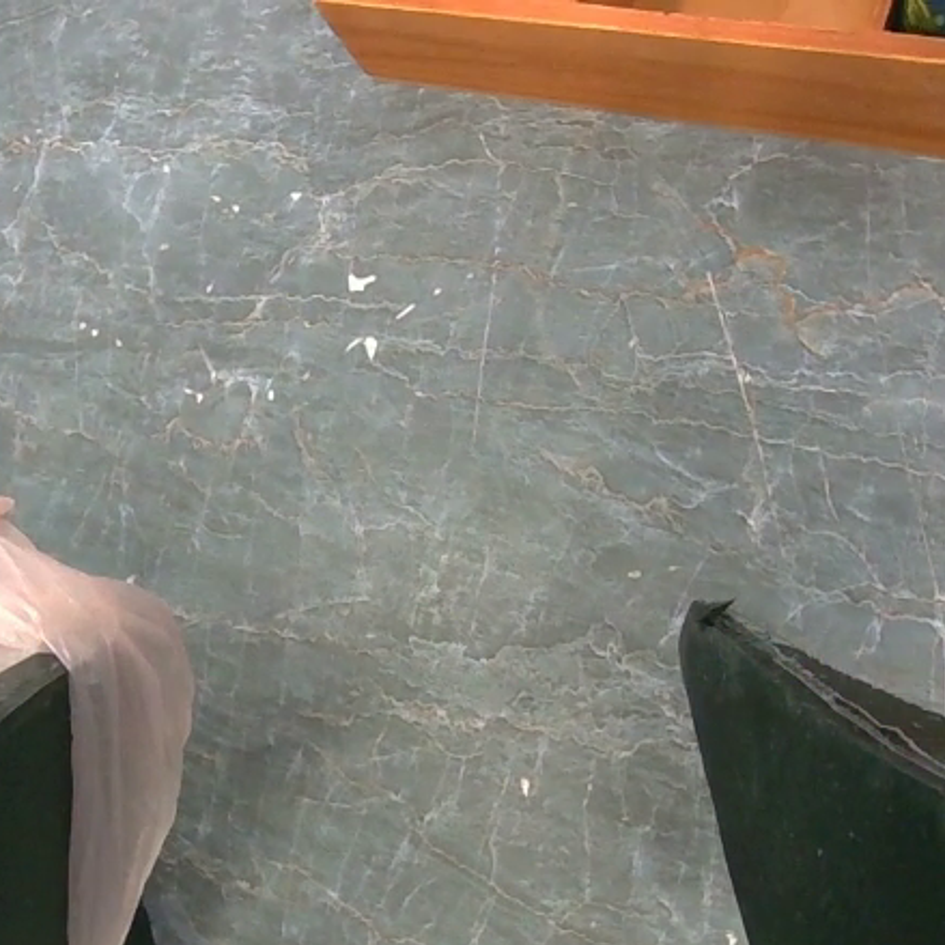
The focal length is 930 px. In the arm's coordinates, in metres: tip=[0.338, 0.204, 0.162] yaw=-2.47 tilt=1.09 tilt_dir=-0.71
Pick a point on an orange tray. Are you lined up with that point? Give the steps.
Orange tray: pixel (812, 97)
Spot straight below the gripper: (589, 648)
Error right in the picture ≈ 0.074 m
Error up in the picture ≈ 0.154 m
Picture right, in the arm's axes = (cos(yaw), sin(yaw)) = (cos(-2.47), sin(-2.47)) = (-0.783, -0.622)
Picture up, in the arm's axes = (-sin(yaw), cos(yaw)) = (0.622, -0.783)
Move = error right · picture right + error up · picture up = 0.074 · (-0.783, -0.622) + 0.154 · (0.622, -0.783) = (0.038, -0.167) m
Target = tip + move = (0.338, 0.204) + (0.038, -0.167) = (0.376, 0.037) m
Length of the move = √(0.038² + (-0.167)²) = 0.171 m
Lined up (within 0.02 m)? 0.171 ≥ 0.02, so no
